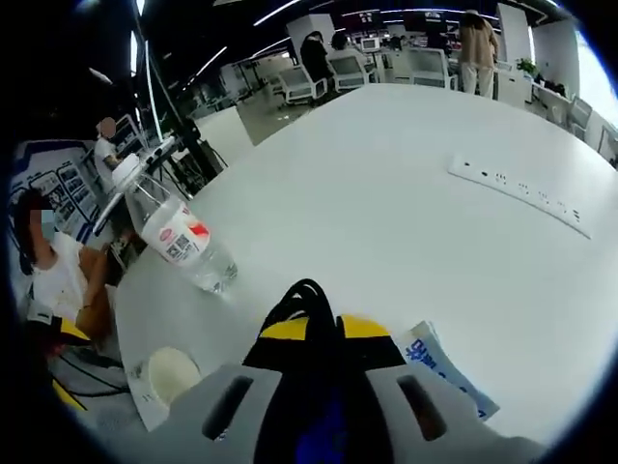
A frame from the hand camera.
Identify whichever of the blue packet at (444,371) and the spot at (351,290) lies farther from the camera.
Farther: the spot at (351,290)
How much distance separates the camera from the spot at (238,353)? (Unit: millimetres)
Roughly 157 mm from the viewpoint.
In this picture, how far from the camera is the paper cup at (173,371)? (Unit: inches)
Its depth is about 5.7 in.
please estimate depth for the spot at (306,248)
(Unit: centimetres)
Close to 22.3 cm.
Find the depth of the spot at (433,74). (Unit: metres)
Roughly 1.512 m.
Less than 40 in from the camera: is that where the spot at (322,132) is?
Yes
